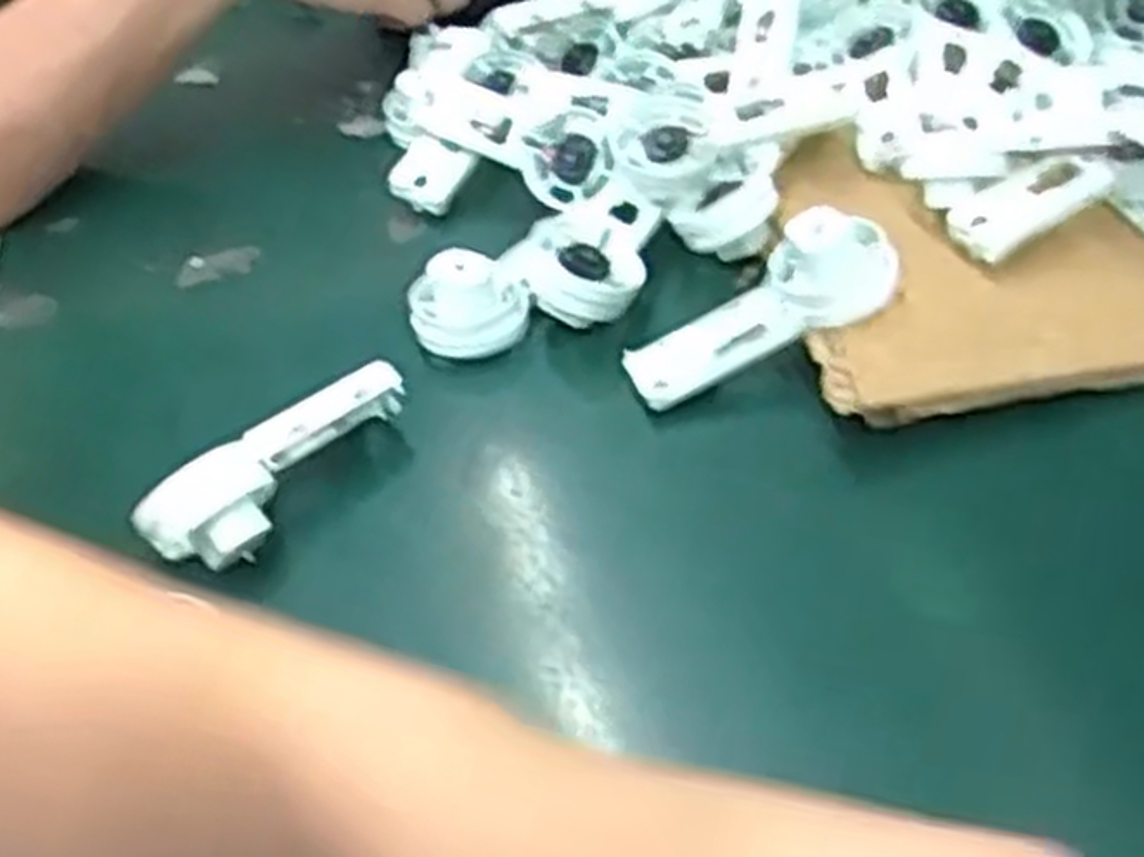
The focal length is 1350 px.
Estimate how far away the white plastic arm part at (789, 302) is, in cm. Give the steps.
Opposite edges: (623, 368), (888, 236)
True size ≈ 9.6 cm
Size in pixels = √((888 - 623)² + (368 - 236)²) = 296 px
Distance = focal length × true size / size in pixels = 1350 × 9.6 / 296 = 43.8 cm
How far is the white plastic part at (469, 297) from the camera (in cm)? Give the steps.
Opposite edges: (406, 303), (531, 303)
True size ≈ 4.4 cm
Size in pixels = 531 - 406 = 125 px
Distance = focal length × true size / size in pixels = 1350 × 4.4 / 125 = 47.5 cm
